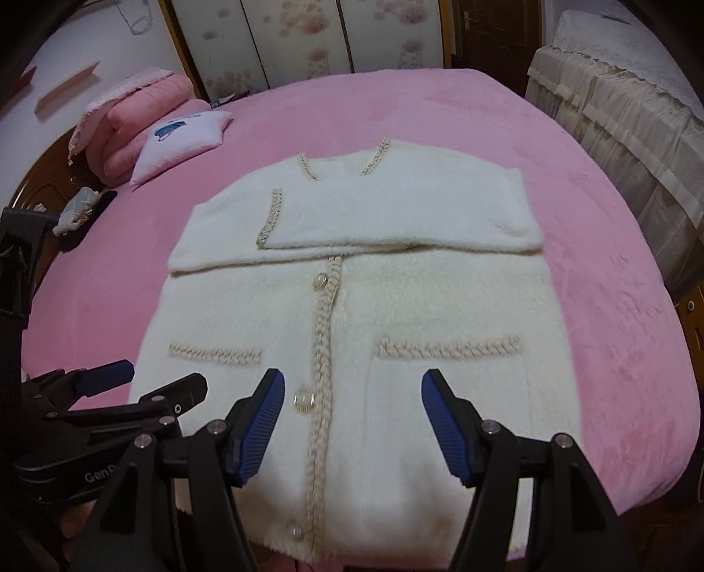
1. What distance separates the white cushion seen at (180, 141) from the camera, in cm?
60.6 centimeters
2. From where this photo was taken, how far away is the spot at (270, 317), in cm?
25.9 centimeters
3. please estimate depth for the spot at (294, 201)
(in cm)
34.4 centimeters
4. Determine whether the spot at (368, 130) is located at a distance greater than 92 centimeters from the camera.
nope
